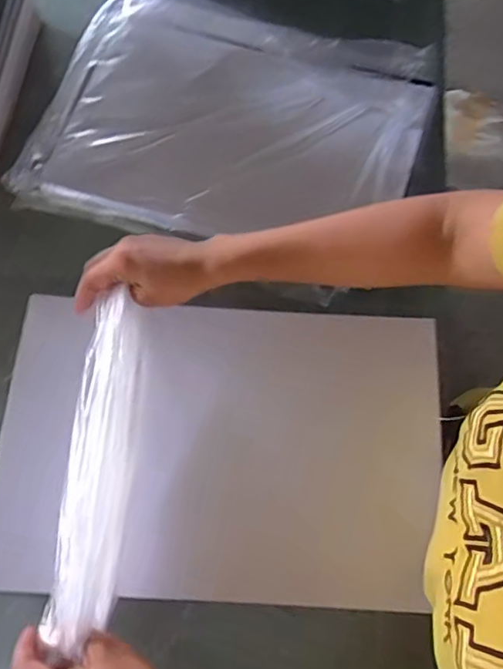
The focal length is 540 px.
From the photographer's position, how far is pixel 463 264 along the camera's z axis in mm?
417

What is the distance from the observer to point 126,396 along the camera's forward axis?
43.0cm

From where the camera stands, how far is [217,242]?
0.445 meters

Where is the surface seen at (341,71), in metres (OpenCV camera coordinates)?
(0.106, -0.310, 0.630)

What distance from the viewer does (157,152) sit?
0.599 metres

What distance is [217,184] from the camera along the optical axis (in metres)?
0.593

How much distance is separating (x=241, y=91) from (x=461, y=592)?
0.558 meters

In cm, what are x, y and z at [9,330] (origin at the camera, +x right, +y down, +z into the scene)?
(-25.3, -0.4, 56.1)

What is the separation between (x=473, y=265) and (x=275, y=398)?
0.198m

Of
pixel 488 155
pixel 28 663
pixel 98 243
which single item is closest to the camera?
pixel 28 663

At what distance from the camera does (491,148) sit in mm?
1182

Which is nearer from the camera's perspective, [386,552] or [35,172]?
[386,552]

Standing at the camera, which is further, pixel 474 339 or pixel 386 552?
pixel 474 339

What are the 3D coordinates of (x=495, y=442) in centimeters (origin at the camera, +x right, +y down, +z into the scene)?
(14.3, 6.3, 31.6)

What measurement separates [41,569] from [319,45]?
62.0cm

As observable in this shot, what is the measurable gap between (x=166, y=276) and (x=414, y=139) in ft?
1.164

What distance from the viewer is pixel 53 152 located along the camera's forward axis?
590 mm

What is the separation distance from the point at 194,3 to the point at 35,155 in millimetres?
265

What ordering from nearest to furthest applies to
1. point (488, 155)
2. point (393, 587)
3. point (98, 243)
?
point (393, 587), point (98, 243), point (488, 155)

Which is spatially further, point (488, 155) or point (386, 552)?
point (488, 155)

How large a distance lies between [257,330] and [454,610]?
10.41 inches

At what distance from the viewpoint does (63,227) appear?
57.0cm

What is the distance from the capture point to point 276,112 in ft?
2.070
